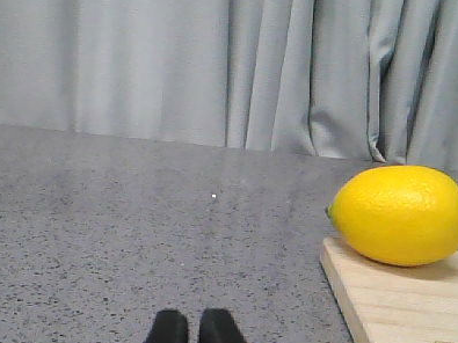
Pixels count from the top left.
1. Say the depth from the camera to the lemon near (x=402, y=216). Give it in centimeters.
35 centimeters.
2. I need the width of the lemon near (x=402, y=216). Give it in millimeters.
Roughly 77 millimeters.
